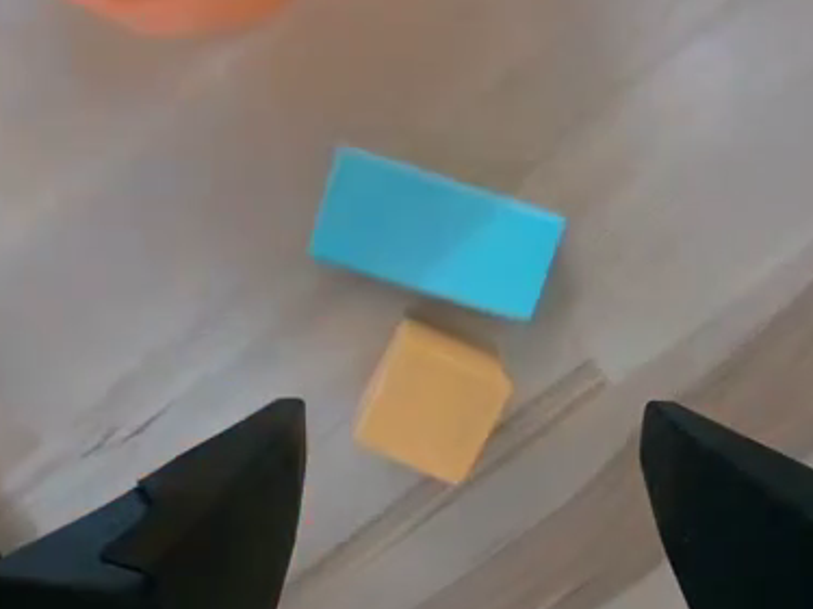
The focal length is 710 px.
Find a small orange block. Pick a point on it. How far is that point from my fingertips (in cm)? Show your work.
Where the fingertips would meet: at (488, 437), depth ≈ 11.0 cm
Small orange block: at (434, 399), depth ≈ 17.5 cm
Ahead = object depth - fingertip depth = 17.5 - 11.0 = 6.5 cm
Right of the fingertips ≈ -0.7 cm
Down from the fingertips ≈ 0.2 cm
Straight-line distance = √(ahead² + right² + down²) = √(6.5² + (-0.7)² + 0.2²) = 6.5 cm
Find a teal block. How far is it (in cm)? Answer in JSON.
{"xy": [436, 237], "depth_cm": 17.6}
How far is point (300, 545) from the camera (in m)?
0.206
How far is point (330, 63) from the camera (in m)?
0.178
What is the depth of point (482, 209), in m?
0.175
